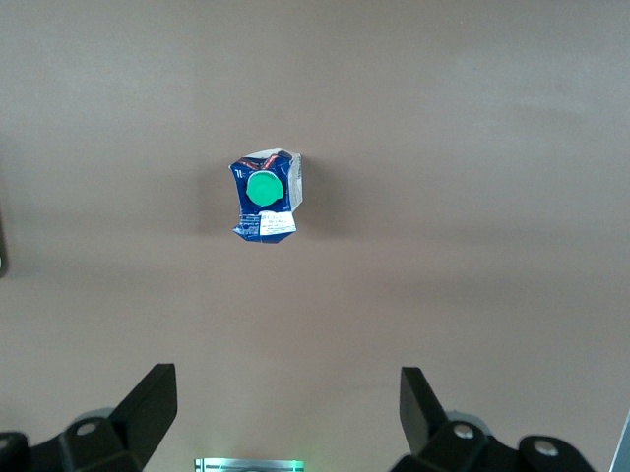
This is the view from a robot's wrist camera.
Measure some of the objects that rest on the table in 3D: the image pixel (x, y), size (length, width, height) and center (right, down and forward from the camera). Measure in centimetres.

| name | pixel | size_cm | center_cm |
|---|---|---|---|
| blue milk carton | [269, 182] | [8.8, 6.4, 19.6] | [-4.8, -6.0, 45.9] |

